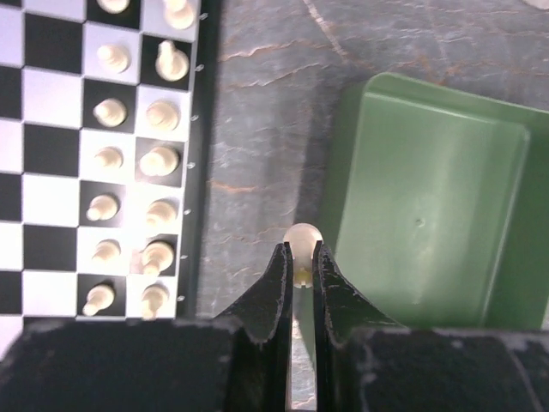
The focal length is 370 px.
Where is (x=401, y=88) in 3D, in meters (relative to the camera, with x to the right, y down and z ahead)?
(0.091, -0.083, 0.255)

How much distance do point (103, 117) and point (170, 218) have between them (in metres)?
0.075

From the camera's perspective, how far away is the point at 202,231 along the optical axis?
278 mm

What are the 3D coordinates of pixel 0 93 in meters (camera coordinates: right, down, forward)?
(-0.161, -0.066, 0.233)

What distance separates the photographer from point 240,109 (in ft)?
0.881

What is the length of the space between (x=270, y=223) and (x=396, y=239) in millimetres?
107

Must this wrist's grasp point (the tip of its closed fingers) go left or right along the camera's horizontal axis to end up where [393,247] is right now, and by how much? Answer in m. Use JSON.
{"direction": "right", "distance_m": 0.088}

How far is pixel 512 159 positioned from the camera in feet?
0.999

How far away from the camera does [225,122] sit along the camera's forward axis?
269 millimetres

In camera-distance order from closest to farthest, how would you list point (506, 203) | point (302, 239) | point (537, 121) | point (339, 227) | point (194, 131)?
point (302, 239)
point (339, 227)
point (194, 131)
point (537, 121)
point (506, 203)

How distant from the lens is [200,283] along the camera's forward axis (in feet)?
0.945

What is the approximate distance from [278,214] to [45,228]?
154 mm

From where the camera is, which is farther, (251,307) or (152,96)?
(152,96)

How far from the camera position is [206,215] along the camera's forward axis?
0.279m

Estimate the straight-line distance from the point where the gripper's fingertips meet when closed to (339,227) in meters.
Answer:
0.087

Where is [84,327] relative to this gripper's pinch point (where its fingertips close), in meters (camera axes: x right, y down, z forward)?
(-0.030, -0.008, -0.113)

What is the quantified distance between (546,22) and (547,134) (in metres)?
0.095

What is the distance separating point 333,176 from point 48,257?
0.646 feet

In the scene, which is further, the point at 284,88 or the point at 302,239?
the point at 284,88

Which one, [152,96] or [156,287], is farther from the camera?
[156,287]

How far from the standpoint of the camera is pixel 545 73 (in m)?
0.295

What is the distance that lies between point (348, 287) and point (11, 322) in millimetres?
257

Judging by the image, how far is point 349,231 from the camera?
29.6cm

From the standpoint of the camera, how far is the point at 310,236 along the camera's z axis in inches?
6.02

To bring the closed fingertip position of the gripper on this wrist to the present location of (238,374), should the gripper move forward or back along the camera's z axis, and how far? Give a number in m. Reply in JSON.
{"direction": "back", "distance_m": 0.116}

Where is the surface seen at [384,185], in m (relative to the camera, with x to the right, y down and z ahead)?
(0.089, -0.016, 0.293)

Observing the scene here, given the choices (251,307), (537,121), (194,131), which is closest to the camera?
(251,307)
